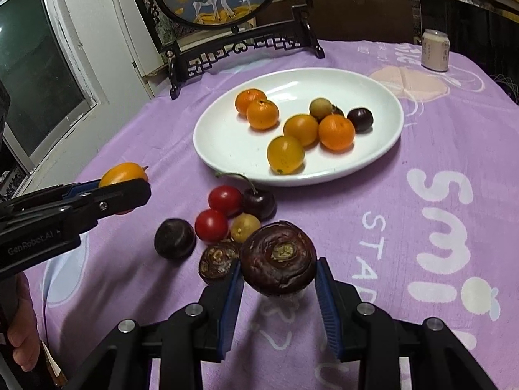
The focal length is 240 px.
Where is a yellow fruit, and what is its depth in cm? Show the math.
Location: (244, 227)
Opposite edges: (231, 238), (254, 216)
Size in the image = √((254 − 231)² + (238 − 216)²) = 32 px
Real size ≈ 2.6 cm
Depth = focal length × real size / size in the image = 240 × 2.6 / 32 = 19.5 cm
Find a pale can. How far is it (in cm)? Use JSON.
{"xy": [434, 50], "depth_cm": 33.2}
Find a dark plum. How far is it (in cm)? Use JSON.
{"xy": [175, 238], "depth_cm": 19.1}
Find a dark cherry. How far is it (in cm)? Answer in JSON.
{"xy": [259, 203], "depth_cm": 19.8}
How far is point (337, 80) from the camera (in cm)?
31.8
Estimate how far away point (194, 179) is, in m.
0.268
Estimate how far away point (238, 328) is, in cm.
15.3
